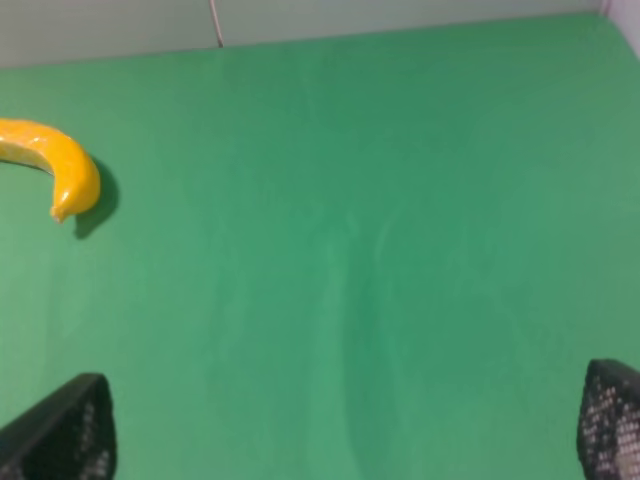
What's the spacing between the jaw tips and the banana near (54, 170)? Measure in centimetres.

42.5 cm

